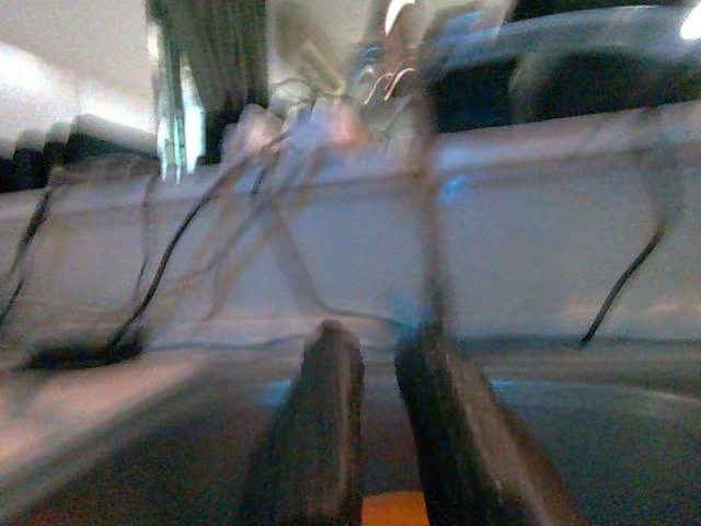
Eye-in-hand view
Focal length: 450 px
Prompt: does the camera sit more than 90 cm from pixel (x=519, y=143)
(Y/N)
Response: N

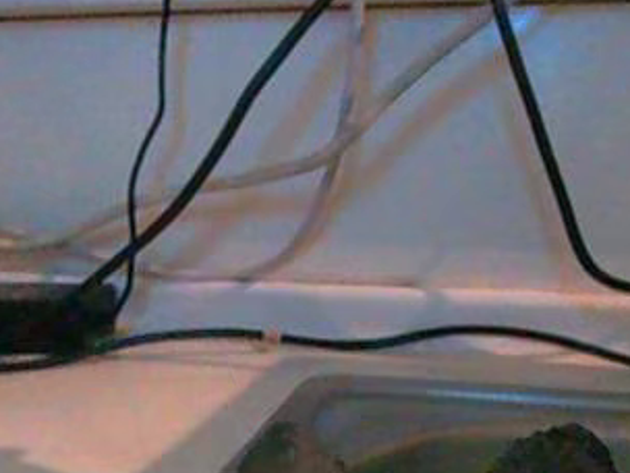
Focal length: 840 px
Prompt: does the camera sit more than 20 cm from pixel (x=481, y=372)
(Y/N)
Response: Y

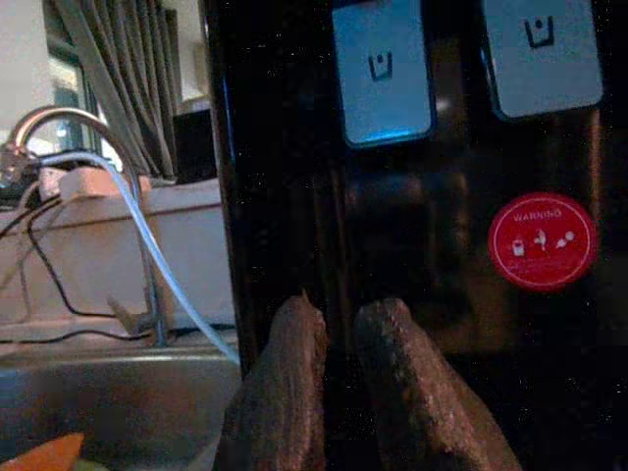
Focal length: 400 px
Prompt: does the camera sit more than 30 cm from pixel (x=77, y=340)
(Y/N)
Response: Y

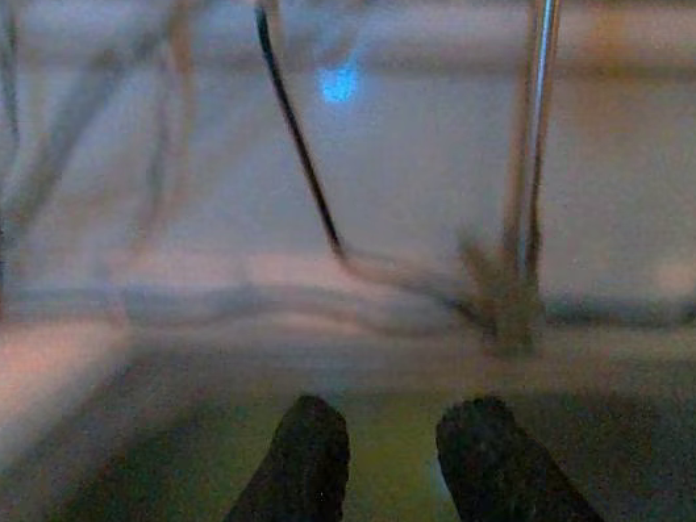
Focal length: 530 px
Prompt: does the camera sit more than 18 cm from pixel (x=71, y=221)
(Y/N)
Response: Y

